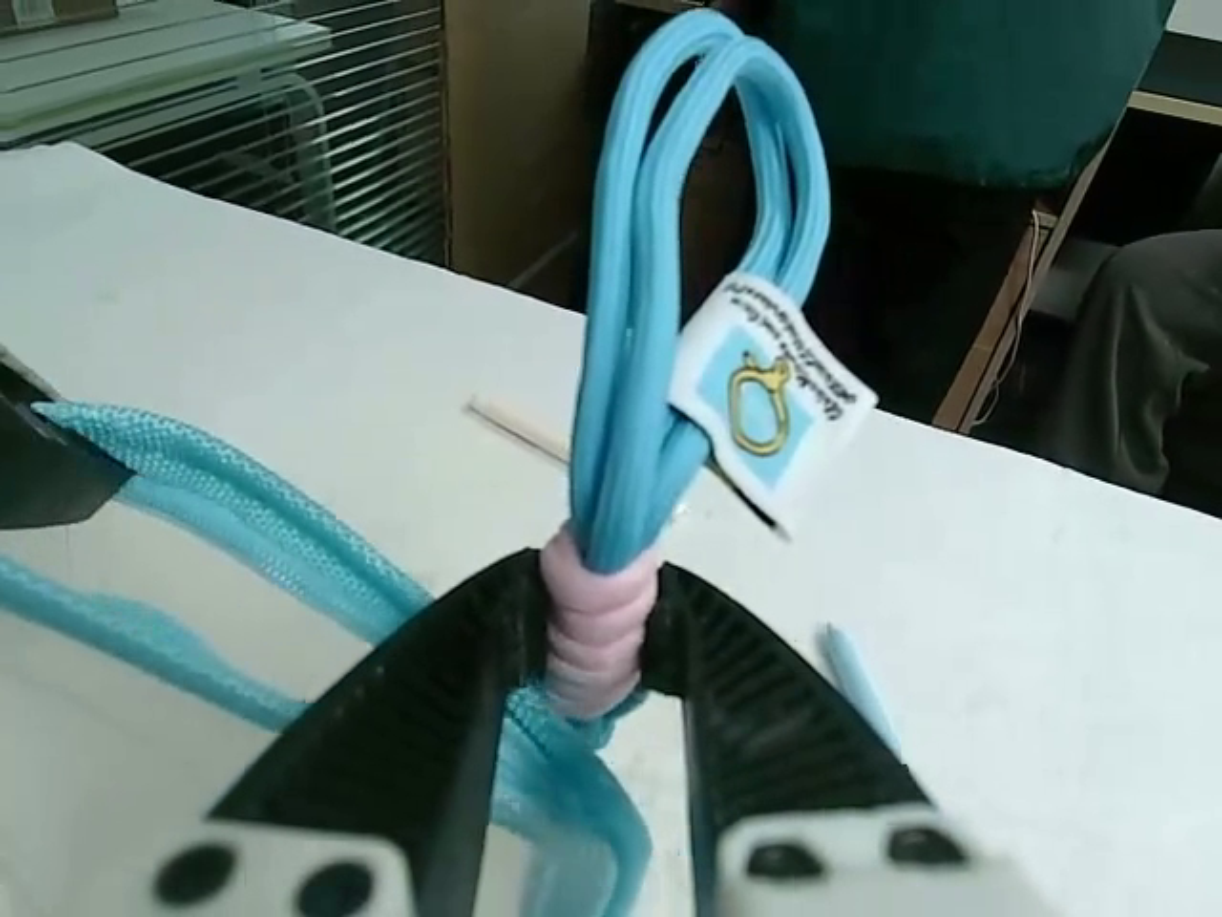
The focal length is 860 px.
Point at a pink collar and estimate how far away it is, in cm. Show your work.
Location: (596, 650)
Opposite edges: (549, 617), (644, 635)
Apparent size = √((644 − 549)² + (635 − 617)²) = 97 px
True size ≈ 1.5 cm
Distance from the camera = focal length × true size ÷ apparent size = 860 × 1.5 ÷ 97 = 13.3 cm
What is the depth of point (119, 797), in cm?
27.1
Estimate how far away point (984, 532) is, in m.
0.397
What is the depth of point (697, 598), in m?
0.128
